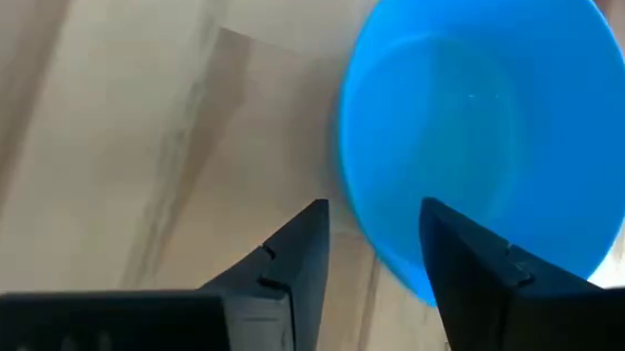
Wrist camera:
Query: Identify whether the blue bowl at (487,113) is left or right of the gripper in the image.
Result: right
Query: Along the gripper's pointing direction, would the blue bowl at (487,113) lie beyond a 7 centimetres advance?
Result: no
